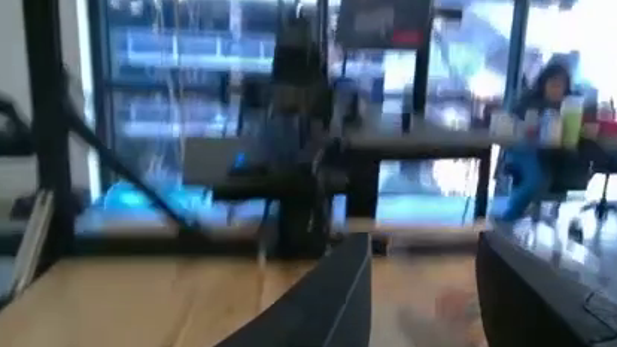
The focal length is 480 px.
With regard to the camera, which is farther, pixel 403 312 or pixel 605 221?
pixel 605 221

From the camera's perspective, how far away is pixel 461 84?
359.1cm

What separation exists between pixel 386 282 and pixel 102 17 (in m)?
3.370

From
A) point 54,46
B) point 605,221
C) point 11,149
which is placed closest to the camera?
point 54,46

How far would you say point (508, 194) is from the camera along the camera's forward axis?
2965 millimetres

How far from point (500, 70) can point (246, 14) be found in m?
1.934

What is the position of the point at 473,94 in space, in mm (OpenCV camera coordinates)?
(1272, -609, 3584)

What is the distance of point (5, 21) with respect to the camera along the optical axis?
3006 mm

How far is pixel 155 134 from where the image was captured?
12.049ft

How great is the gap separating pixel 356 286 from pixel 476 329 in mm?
565

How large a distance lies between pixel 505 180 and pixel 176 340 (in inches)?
112.55

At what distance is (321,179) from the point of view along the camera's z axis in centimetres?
79.6

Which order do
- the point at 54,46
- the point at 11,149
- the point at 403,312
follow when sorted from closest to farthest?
the point at 403,312, the point at 54,46, the point at 11,149

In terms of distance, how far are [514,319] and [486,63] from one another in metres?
3.830

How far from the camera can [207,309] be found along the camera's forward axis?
0.661m

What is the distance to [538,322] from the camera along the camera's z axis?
0.065 meters

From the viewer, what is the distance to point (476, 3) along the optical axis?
3.472 metres

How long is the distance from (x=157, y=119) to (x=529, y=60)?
282.2 centimetres

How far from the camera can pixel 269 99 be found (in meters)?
0.659

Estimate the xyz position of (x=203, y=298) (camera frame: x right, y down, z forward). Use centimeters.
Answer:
(-14.0, 17.1, 68.8)

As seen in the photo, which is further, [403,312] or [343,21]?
[343,21]

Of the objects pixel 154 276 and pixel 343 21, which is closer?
pixel 154 276

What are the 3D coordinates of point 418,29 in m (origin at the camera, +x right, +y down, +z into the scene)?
(0.266, -0.350, 1.140)
